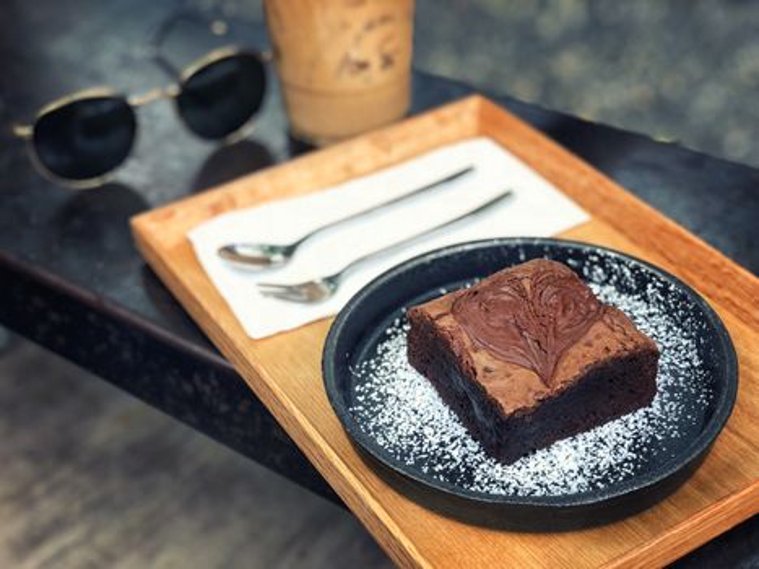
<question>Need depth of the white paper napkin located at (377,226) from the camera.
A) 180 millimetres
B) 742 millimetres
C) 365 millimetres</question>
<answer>B</answer>
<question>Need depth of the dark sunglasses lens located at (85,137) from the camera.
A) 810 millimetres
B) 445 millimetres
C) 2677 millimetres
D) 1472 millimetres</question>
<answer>A</answer>
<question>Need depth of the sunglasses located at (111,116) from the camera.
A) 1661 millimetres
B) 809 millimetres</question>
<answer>B</answer>
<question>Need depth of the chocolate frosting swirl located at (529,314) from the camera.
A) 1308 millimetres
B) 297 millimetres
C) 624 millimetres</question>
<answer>C</answer>
